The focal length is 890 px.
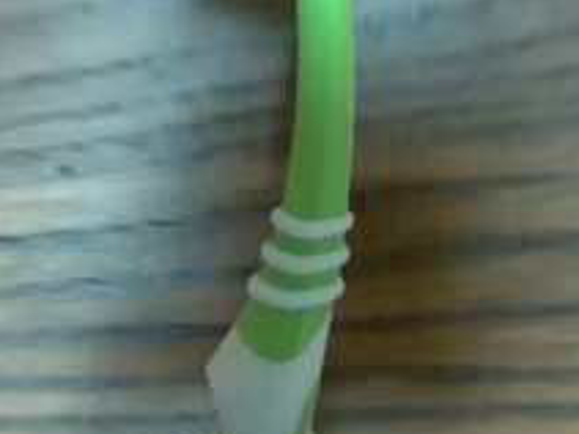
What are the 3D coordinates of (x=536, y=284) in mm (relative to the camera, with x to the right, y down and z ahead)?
(33, 9, 122)

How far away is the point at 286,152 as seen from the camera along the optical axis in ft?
0.39

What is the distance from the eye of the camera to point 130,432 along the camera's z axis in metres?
0.12

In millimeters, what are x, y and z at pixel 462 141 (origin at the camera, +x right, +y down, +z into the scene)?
(23, -10, 120)

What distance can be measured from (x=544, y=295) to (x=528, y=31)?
0.04 m

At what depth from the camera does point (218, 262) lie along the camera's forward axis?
12.2cm

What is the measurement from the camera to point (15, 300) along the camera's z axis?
0.403 ft

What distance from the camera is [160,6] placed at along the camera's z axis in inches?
4.63

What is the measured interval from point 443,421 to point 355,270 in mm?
24

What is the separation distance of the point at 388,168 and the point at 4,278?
0.06 metres

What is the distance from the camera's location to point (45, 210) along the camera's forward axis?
0.12 metres

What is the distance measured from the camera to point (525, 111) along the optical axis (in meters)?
0.12

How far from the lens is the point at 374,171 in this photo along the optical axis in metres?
0.12

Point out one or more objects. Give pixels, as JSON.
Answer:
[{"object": "green toothbrush", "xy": [314, 122]}]
